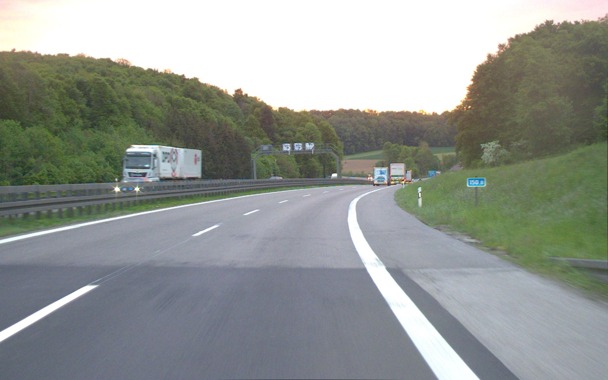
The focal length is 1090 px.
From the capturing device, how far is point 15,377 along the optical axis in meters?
8.42

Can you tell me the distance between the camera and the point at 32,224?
2921cm

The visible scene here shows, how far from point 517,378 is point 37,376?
145 inches

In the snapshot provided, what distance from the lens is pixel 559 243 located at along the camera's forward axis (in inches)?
757

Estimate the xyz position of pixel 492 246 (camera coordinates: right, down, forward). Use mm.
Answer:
(4058, 1276, 23112)

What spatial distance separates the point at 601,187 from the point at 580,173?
486 cm

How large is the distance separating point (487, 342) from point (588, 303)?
3312mm

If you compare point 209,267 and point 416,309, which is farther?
point 209,267

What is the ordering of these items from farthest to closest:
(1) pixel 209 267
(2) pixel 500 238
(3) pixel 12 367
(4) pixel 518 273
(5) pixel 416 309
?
(2) pixel 500 238, (1) pixel 209 267, (4) pixel 518 273, (5) pixel 416 309, (3) pixel 12 367

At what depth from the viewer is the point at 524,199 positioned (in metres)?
32.5

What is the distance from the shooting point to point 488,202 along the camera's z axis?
36500mm

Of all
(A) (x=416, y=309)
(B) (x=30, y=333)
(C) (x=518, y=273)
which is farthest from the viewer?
(C) (x=518, y=273)

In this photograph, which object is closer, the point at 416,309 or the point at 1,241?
the point at 416,309

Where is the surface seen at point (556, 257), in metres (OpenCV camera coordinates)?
(4.02, 1.12, 17.14)

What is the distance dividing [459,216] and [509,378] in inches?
1056

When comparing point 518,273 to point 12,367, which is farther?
point 518,273

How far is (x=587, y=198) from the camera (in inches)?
994

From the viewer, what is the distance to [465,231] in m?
29.2

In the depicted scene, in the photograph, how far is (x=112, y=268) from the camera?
17722 millimetres

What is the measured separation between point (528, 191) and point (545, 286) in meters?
18.3

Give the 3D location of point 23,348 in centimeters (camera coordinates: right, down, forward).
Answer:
(-249, 144, 969)

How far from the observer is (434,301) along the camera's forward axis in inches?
522

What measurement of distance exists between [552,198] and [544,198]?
823 mm
